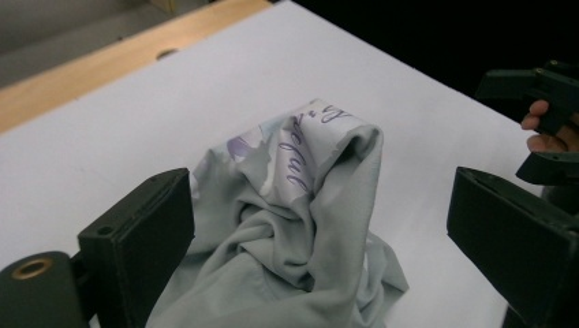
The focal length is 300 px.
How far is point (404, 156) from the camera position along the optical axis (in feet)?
1.201

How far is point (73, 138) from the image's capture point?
317 mm

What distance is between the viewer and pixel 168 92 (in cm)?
37.4

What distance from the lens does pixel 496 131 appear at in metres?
0.413

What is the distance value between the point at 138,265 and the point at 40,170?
1.033 feet

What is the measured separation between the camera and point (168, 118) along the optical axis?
0.351m

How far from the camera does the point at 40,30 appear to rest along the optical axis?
51.43 inches

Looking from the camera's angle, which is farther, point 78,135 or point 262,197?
point 78,135

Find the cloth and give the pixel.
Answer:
(301, 226)

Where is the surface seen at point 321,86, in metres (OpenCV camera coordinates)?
(0.045, -0.110, 0.420)

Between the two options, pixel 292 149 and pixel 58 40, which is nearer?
pixel 292 149

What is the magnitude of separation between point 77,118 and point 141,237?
34.6cm

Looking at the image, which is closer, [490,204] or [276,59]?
[490,204]

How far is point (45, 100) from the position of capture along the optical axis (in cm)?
35.0

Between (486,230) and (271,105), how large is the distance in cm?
33.2

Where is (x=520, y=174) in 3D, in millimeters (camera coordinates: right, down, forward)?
(151, 6, 192)

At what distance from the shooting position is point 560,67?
0.249 meters

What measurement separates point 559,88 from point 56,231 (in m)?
0.439
